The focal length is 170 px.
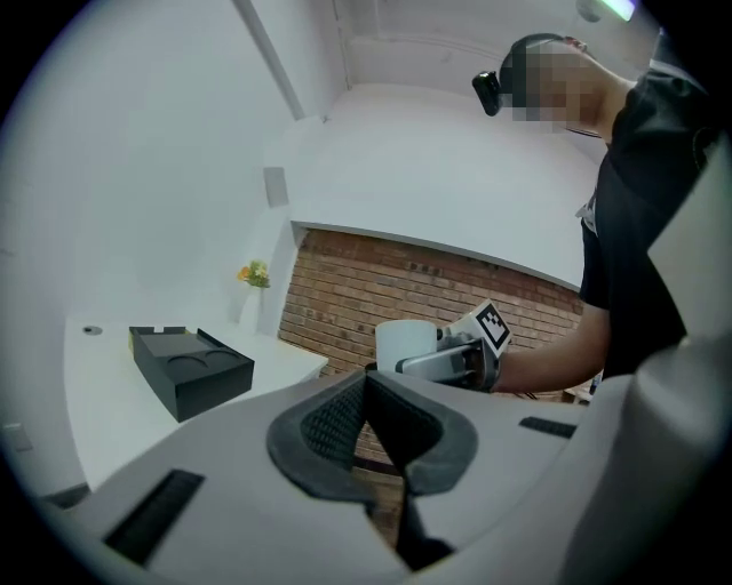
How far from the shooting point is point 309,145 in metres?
0.911

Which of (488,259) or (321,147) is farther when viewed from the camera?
(321,147)

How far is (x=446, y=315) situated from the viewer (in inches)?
35.45

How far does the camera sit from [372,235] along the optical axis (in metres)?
0.922

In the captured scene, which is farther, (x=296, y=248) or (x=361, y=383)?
(x=296, y=248)

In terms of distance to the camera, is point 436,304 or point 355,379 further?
point 436,304

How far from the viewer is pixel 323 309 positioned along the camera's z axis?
38.94 inches

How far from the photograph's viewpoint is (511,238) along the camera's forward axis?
0.765 meters

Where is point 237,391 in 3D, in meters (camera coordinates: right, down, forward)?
(-0.284, 0.222, 0.299)

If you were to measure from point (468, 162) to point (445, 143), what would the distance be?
0.208 metres

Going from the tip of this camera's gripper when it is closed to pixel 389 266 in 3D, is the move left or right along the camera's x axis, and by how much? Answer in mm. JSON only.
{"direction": "right", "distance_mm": 128}

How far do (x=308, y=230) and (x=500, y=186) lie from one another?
1248mm

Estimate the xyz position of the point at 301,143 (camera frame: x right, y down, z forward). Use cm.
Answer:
(-40.4, -93.4, 85.1)

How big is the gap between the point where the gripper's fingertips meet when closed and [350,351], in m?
0.883

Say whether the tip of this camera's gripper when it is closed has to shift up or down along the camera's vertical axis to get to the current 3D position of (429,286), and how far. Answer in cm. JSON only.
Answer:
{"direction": "up", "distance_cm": 8.3}

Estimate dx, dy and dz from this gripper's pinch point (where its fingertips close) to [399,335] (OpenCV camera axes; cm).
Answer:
(3.0, -0.4, 8.0)

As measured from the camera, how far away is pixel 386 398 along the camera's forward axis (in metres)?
0.086

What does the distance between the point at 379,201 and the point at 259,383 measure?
952mm

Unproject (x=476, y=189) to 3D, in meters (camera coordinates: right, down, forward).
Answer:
(0.640, -0.594, 0.813)

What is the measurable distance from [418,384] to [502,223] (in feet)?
3.602

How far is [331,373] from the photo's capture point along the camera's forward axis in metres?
0.941

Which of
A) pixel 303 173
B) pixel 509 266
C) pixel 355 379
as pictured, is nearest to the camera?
pixel 355 379

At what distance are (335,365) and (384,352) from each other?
850 millimetres

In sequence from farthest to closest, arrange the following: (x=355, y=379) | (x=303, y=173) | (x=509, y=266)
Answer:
1. (x=303, y=173)
2. (x=509, y=266)
3. (x=355, y=379)

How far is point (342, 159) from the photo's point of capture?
0.932 meters

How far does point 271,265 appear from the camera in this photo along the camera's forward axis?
87.1 centimetres

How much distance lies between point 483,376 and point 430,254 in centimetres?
88.4
